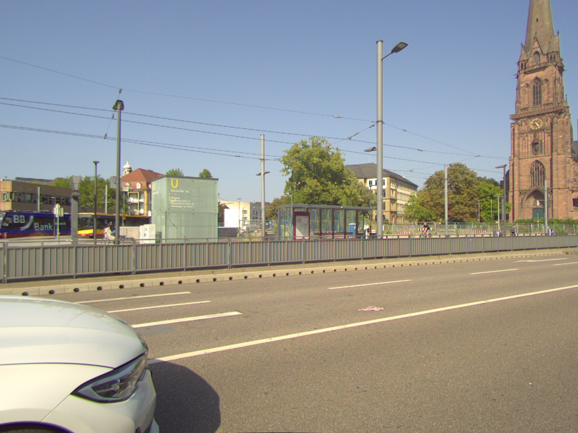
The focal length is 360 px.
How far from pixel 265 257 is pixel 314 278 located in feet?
8.59

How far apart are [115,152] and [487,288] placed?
32.5 feet

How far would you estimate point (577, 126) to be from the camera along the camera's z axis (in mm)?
25936

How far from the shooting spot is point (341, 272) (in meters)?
11.4

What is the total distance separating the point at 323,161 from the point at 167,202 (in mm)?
58390

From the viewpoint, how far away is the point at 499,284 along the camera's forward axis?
876 centimetres

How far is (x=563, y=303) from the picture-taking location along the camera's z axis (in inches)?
265

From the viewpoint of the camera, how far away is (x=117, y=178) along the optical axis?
388 inches

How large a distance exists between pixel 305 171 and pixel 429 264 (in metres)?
66.5

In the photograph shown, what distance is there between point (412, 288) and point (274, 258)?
17.1ft

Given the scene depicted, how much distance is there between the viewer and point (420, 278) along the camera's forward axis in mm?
9936

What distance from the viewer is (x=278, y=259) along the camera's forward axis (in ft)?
42.3

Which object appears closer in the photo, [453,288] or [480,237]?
[453,288]

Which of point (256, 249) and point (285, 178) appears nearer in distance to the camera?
point (256, 249)

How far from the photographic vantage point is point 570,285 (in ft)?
28.2

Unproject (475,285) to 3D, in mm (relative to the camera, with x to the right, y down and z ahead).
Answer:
(4462, 1588, 8625)

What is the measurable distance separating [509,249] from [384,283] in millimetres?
15153

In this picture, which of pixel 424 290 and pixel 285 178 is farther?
pixel 285 178

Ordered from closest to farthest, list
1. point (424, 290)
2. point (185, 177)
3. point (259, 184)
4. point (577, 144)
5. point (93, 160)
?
point (424, 290), point (93, 160), point (185, 177), point (259, 184), point (577, 144)

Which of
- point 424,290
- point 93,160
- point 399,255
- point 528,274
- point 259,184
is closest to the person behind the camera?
point 424,290

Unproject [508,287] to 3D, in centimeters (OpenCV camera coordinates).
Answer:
(502, 157, 828)

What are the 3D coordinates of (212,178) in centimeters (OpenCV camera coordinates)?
(-487, -235, 2260)

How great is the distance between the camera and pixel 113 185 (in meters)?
9.59
